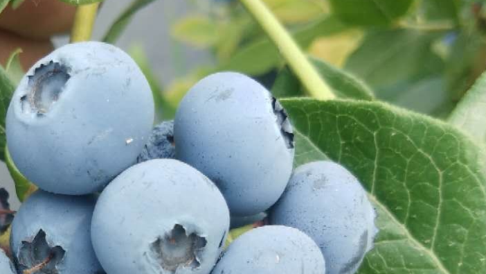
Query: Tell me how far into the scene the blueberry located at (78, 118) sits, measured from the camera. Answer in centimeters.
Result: 13.9
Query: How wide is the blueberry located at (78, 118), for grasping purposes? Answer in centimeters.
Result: 1.8
